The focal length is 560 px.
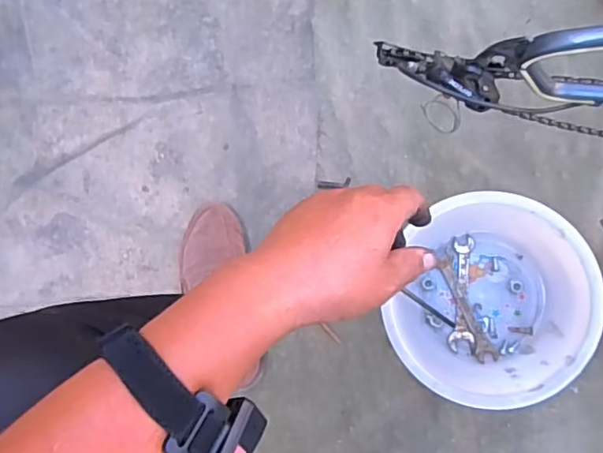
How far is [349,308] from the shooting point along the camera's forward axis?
33.0cm

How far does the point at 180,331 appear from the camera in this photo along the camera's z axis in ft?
0.973

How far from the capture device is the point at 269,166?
0.806m

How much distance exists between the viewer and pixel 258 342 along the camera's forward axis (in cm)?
30.2

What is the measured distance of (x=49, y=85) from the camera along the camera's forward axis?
0.870 metres

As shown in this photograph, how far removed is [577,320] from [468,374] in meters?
0.146

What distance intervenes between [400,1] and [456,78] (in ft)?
1.010

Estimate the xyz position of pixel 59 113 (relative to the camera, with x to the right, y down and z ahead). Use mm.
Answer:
(-374, -175, 863)

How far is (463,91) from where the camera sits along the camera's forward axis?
0.537 m

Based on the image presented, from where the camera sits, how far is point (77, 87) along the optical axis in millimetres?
863

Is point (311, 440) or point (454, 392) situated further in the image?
point (311, 440)

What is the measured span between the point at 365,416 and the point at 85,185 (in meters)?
0.532

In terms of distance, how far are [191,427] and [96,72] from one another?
0.715m

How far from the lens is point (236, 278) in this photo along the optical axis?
31.1cm

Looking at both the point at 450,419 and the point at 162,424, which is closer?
the point at 162,424

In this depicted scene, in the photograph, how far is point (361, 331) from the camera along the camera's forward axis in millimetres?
764

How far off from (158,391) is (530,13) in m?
0.717

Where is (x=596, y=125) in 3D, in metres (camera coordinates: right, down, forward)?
(0.387, -0.133, 0.733)

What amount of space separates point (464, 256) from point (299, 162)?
10.36 inches

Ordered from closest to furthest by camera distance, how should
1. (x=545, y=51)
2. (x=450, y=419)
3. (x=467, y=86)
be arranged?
(x=545, y=51), (x=467, y=86), (x=450, y=419)

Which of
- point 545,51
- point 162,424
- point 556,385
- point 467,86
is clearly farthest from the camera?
point 556,385

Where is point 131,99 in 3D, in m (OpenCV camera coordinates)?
(-0.259, -0.192, 0.849)

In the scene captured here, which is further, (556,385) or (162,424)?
(556,385)
